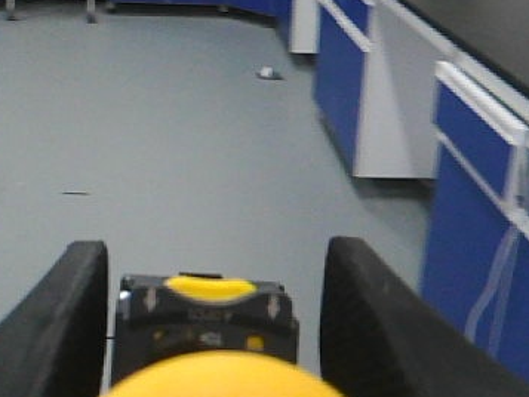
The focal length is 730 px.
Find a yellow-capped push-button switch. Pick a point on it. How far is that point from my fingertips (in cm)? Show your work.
Where the fingertips would meet: at (215, 294), depth ≈ 12.0 cm
Yellow-capped push-button switch: at (202, 289), depth ≈ 12.1 cm
Ahead = object depth - fingertip depth = 12.1 - 12.0 = 0.1 cm
Right of the fingertips ≈ -0.2 cm
Down from the fingertips ≈ -0.1 cm
Total distance = √(ahead² + right² + down²) = √(0.1² + (-0.2)² + (-0.1)²) = 0.2 cm
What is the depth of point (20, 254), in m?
2.060
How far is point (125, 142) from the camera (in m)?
2.828
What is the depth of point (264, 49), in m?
4.111
